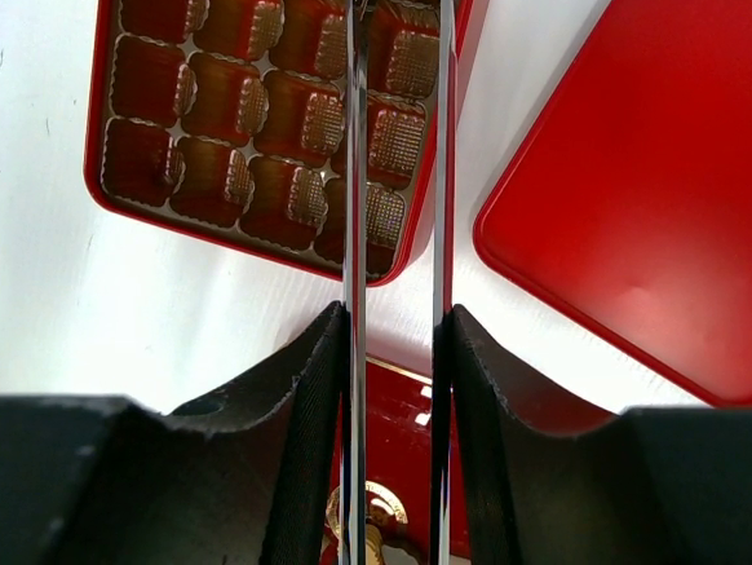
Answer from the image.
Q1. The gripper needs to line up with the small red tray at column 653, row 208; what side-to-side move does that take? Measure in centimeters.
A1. 13.0 to the right

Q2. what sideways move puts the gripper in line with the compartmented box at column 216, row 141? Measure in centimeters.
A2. 10.2 to the left

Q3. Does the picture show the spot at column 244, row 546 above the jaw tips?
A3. no

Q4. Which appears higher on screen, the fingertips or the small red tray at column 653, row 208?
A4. the small red tray at column 653, row 208

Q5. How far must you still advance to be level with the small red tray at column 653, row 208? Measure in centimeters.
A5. 10.4

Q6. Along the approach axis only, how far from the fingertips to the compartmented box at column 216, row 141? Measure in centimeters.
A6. 14.2

